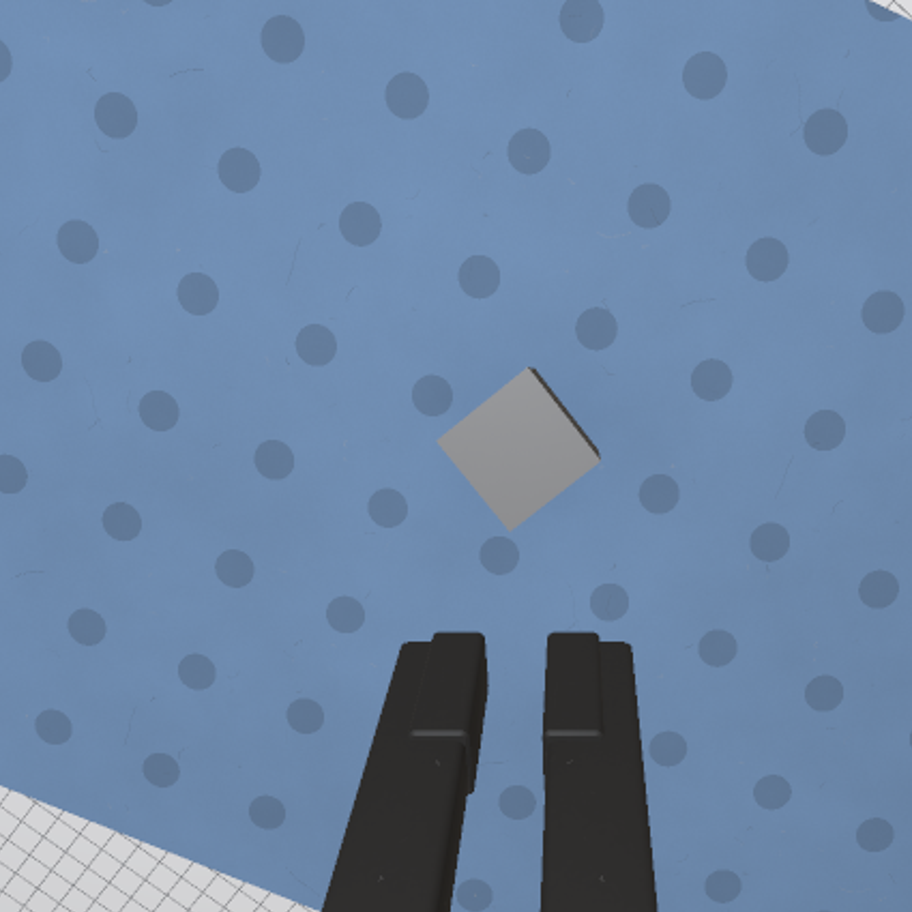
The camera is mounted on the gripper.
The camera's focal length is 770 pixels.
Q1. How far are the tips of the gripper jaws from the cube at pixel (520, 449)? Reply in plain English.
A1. The fingertips are 7.4 centimetres from the cube at pixel (520, 449).

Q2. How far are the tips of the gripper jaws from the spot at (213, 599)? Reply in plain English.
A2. The fingertips are 14.1 centimetres from the spot at (213, 599).

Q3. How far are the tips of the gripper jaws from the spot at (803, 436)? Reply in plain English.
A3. The fingertips are 12.7 centimetres from the spot at (803, 436).

